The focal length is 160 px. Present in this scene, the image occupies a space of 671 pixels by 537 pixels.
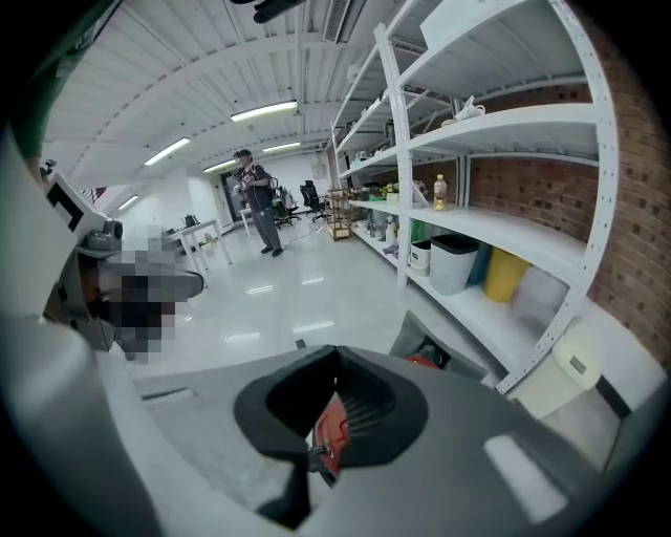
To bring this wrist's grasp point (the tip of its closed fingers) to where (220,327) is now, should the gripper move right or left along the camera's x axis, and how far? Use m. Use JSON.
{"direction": "left", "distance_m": 0.915}

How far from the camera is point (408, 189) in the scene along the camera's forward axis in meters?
0.88

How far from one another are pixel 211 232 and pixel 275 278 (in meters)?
5.10

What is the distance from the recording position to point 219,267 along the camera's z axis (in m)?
2.25

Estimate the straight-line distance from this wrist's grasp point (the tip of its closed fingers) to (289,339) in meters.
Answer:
0.95

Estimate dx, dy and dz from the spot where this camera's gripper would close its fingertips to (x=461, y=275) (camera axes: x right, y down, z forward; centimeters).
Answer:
(65.1, -1.2, 59.1)

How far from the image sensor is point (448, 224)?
0.66 meters

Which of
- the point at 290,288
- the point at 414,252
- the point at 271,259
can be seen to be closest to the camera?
the point at 414,252

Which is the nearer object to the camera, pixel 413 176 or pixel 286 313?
pixel 286 313

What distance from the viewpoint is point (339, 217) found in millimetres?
2862

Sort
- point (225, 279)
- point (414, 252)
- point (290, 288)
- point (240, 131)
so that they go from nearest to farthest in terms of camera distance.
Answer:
point (414, 252) < point (290, 288) < point (225, 279) < point (240, 131)

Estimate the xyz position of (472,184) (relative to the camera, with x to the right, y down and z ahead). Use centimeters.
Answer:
(106.8, -66.1, 94.2)

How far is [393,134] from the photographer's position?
2.892 ft

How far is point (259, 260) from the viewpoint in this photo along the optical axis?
2.23m

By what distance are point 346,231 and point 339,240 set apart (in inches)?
7.74

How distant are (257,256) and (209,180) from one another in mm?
5133

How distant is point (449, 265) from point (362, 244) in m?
1.57

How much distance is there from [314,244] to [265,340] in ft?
5.89

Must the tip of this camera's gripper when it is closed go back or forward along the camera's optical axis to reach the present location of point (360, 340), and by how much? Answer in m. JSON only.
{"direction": "forward", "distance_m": 0.748}

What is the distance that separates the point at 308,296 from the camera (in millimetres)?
1302

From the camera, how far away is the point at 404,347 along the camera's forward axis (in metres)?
0.45

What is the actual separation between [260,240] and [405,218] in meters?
3.28

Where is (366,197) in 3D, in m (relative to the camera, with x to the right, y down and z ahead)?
(0.354, -0.854, 1.830)

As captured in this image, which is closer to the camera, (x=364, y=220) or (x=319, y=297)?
(x=319, y=297)

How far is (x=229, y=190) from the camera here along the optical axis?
558.1 cm

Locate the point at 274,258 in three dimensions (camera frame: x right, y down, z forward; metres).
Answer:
(-0.923, -0.130, 2.214)

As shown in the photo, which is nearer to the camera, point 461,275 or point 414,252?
point 461,275
